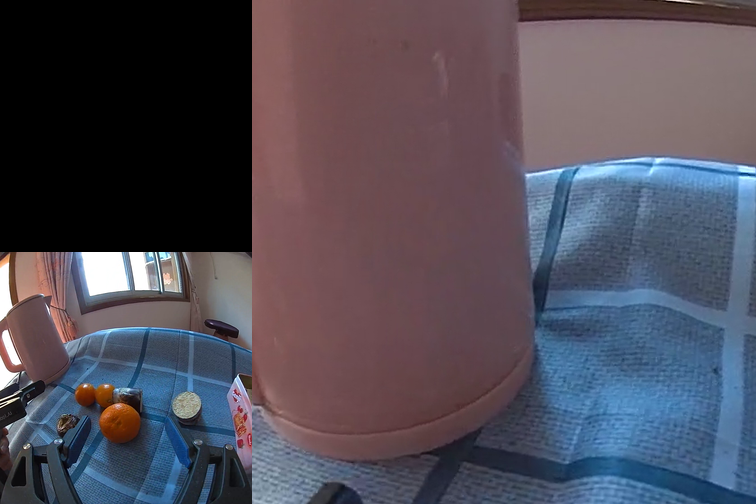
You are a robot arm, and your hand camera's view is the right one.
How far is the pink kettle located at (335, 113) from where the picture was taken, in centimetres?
The depth is 15.5 centimetres.

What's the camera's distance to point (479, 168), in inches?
It's roughly 7.7 inches from the lens.

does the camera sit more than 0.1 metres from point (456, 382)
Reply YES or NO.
YES.

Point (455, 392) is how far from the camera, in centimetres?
Point (455, 392) sits about 20.2 centimetres away.

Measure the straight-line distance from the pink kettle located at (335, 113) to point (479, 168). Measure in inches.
Around 2.3 inches.

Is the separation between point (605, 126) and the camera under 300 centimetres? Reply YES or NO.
YES.

